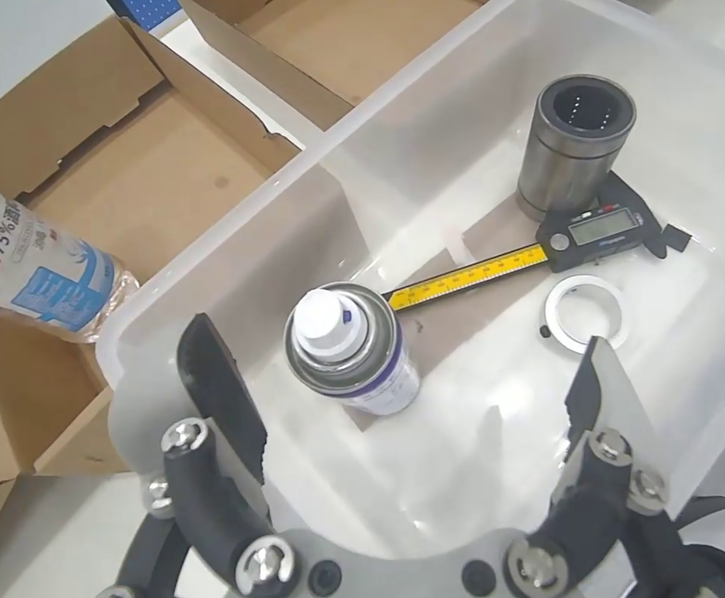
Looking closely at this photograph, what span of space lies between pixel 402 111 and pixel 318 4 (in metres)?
0.301

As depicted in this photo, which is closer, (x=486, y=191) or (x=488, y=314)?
(x=488, y=314)

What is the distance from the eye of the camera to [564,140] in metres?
0.175

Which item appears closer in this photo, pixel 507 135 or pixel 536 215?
pixel 536 215

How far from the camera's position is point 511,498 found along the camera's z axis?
7.10 inches

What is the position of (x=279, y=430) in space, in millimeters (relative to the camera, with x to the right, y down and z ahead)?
(-51, 80, 224)

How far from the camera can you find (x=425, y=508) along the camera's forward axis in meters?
0.188

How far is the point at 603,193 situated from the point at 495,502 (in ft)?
0.650

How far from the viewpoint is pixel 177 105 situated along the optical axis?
370mm

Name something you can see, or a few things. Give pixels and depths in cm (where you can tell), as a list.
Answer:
- yellow-scaled digital caliper (470, 276): 22.3 cm
- white cap (341, 344)
- flat silver ring (582, 312)
- upright steel cylinder (576, 148): 17.4 cm

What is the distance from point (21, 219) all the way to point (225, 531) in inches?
9.10

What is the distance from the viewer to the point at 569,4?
0.594 ft

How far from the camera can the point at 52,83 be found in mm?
335

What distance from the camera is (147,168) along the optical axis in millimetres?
346

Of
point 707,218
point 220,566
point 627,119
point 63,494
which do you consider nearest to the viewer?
point 220,566

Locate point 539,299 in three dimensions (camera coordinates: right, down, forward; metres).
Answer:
(0.110, 0.000, 0.218)

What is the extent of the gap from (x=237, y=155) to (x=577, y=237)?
0.275m

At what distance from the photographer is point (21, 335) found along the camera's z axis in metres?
0.250
